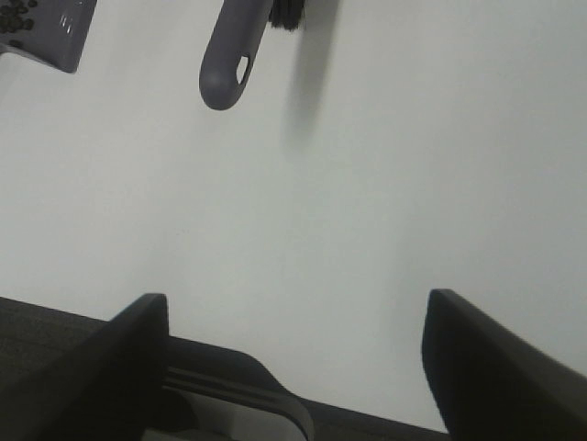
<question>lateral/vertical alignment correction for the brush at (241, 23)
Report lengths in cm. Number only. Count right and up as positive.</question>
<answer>-2.9, 7.5</answer>
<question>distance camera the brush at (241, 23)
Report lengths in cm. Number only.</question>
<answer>29.9</answer>
